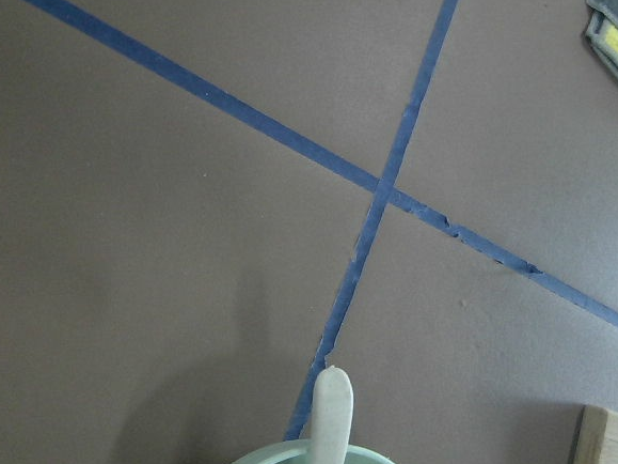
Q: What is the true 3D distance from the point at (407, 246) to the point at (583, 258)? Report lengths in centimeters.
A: It comes to 15.3 centimetres.
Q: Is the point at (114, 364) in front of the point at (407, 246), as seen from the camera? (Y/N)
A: Y
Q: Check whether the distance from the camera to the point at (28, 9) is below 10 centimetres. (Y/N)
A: N
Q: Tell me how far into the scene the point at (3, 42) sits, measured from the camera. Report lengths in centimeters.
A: Roughly 22.7 centimetres.
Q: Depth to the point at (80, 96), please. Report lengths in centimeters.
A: 23.8 centimetres, roughly.
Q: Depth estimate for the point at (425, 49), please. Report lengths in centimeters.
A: Looks like 31.7 centimetres.
